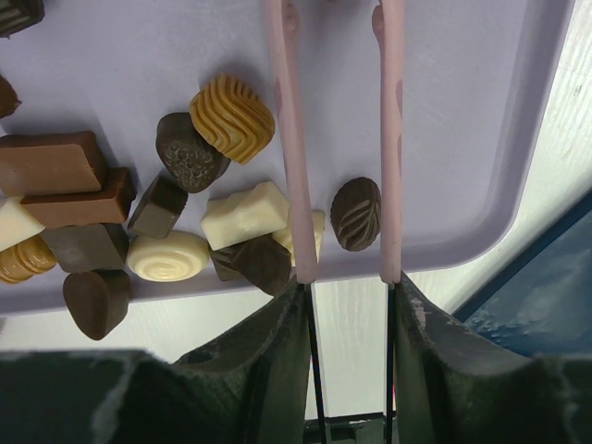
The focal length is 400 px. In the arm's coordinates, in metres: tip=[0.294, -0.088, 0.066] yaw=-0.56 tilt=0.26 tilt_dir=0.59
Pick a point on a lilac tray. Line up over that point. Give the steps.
Lilac tray: pixel (108, 67)
Going straight down, the gripper lands at: (340, 205)
Offset right in the picture ≈ -0.083 m
Offset up in the picture ≈ 0.063 m
Picture right, in the arm's axes = (cos(yaw), sin(yaw)) = (cos(-0.56), sin(-0.56)) = (0.847, -0.531)
Picture up, in the arm's axes = (-sin(yaw), cos(yaw)) = (0.531, 0.847)
Move = offset right · picture right + offset up · picture up = -0.083 · (0.847, -0.531) + 0.063 · (0.531, 0.847) = (-0.037, 0.097) m
Goal = tip + move = (0.294, -0.088) + (-0.037, 0.097) = (0.257, 0.009) m
Distance to move = √((-0.037)² + 0.097²) = 0.104 m
Lined up before moving (within 0.02 m)? 0.104 ≥ 0.02, so no
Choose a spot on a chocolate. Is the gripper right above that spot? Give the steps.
Chocolate: pixel (40, 166)
Going straight down, the gripper lands at: (340, 205)
Offset right in the picture ≈ -0.114 m
Offset up in the picture ≈ 0.033 m
Picture right, in the arm's axes = (cos(yaw), sin(yaw)) = (cos(-0.56), sin(-0.56)) = (0.847, -0.531)
Picture up, in the arm's axes = (-sin(yaw), cos(yaw)) = (0.531, 0.847)
Move = offset right · picture right + offset up · picture up = -0.114 · (0.847, -0.531) + 0.033 · (0.531, 0.847) = (-0.079, 0.088) m
Goal = tip + move = (0.294, -0.088) + (-0.079, 0.088) = (0.215, 0.000) m
Distance to move = √((-0.079)² + 0.088²) = 0.118 m
Lined up (within 0.02 m)? 0.118 ≥ 0.02, so no
